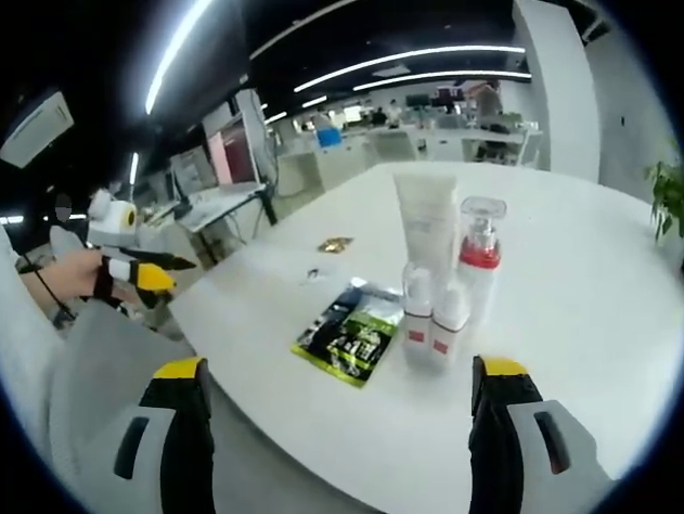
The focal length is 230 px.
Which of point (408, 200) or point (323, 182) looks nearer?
point (408, 200)

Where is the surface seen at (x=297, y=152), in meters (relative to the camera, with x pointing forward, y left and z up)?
(3.135, 0.659, 1.562)

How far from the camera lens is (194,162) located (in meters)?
3.707

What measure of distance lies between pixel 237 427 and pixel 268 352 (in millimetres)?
119

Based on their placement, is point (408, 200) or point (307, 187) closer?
point (408, 200)

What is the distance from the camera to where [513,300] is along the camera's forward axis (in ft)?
0.837

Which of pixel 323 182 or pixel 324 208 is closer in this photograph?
pixel 324 208

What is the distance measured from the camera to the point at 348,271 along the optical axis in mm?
413

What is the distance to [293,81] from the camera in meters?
3.820

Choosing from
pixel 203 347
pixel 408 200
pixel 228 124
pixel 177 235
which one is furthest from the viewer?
pixel 177 235

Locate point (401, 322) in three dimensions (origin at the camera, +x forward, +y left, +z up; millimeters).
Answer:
(282, -77, -84)

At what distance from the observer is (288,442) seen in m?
0.176

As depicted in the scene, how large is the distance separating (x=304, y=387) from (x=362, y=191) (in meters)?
0.697

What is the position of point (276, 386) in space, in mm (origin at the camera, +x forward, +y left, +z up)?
(241, 79, -159)

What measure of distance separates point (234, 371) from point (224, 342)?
2.79 inches

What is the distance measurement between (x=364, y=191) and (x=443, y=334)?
2.259ft

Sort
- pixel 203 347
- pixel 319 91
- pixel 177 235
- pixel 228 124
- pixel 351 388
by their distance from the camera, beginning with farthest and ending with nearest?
pixel 319 91 → pixel 177 235 → pixel 228 124 → pixel 203 347 → pixel 351 388

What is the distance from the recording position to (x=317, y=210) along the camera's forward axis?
0.734 meters

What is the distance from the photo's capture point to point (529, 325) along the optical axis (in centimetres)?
21.3

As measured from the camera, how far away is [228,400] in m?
0.229

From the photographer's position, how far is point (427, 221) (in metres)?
0.193

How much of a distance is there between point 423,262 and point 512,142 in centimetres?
241.9

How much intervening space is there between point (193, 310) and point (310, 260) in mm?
287
